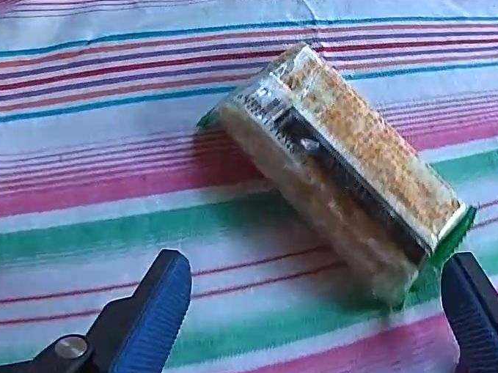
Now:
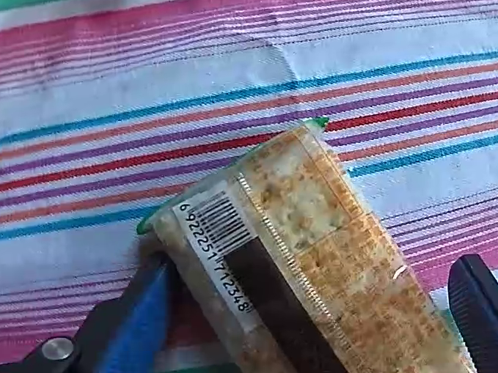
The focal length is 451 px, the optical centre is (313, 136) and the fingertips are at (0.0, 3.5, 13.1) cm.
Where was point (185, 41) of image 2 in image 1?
out of view
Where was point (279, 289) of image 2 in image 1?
[314, 130]
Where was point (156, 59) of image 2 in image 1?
out of view
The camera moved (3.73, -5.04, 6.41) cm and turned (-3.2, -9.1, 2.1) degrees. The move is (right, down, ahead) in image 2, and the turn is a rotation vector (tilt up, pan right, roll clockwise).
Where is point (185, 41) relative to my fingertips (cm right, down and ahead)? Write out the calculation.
Match in image 1: out of view, so can't triangulate
Estimated depth ≈ 14.1 cm
Right of the camera ≈ -4.2 cm
Down from the camera ≈ -3.1 cm
Offset = (right, down, depth) - fingertips = (-4.2, -3.1, 14.1) - (0.0, 3.5, 13.1) = (-4.2, -6.6, 1.0) cm
Is that point where the fingertips would close? no
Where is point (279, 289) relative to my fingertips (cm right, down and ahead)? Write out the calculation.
Match in image 1: (314, 130)
Lens distortion: small
Corrected for the turn = (314, 130) rotated by (3.2, 9.1, -2.1) degrees = (386, 103)
Disparity in y = 103 - 289 = -186 px
Pixels from centre = 103 - 136 = -33 px
Depth = (focal length × move down - pixels from centre × move ahead) / disparity = (451 × (-5.04) - (-33) × 6.41) / (-186) = (-2273.04 - (-211.53)) / (-186) = -2061.51 / (-186) = 11.1 cm
Right of the camera ≈ -0.9 cm
Down from the camera ≈ 4.0 cm
Offset = (right, down, depth) - fingertips = (-0.9, 4.0, 11.1) - (0.0, 3.5, 13.1) = (-0.9, 0.5, -2.0) cm
Is that point where the fingertips would close? yes
